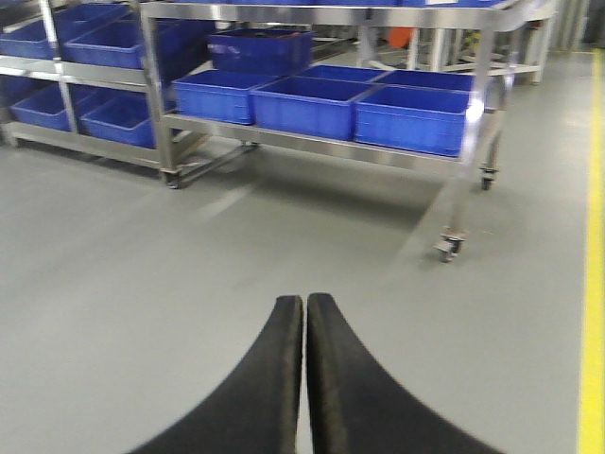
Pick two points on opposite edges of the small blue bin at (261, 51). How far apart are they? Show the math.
True size ~ 52.5 cm
Endpoints: (209, 50), (311, 53)
Size in the image = sqrt((311 - 209)**2 + (53 - 50)**2) = 102 px
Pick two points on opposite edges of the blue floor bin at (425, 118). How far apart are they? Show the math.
True size ~ 41.2 cm
Endpoints: (356, 107), (464, 125)
Size in the image = sqrt((464 - 356)**2 + (125 - 107)**2) = 109 px
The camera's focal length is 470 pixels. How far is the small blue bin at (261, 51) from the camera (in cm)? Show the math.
Depth = focal length * true size / size in the image = 470 * 52.5 / 102 = 241.9 cm
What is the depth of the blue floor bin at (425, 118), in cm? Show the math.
Depth = focal length * true size / size in the image = 470 * 41.2 / 109 = 177.7 cm
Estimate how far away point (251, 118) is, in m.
2.141
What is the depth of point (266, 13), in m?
1.760
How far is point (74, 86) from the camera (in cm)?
263.1
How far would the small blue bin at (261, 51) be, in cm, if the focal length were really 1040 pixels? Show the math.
Depth = focal length * true size / size in the image = 1040 * 52.5 / 102 = 535.3 cm
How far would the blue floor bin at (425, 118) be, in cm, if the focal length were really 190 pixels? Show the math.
Depth = focal length * true size / size in the image = 190 * 41.2 / 109 = 71.8 cm
